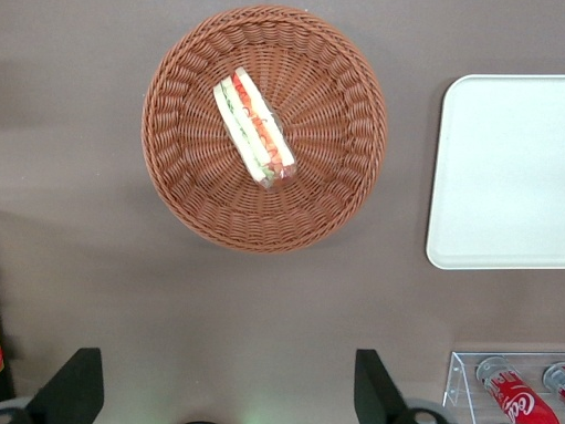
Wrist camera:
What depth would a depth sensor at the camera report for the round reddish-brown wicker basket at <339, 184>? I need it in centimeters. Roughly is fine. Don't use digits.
Fifty-six centimetres.
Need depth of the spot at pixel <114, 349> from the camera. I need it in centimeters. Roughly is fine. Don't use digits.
Sixty-five centimetres.
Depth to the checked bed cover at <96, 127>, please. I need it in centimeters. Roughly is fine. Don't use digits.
Not found.
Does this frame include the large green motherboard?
Nope.
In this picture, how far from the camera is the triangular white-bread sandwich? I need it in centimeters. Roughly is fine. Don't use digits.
Forty-seven centimetres.
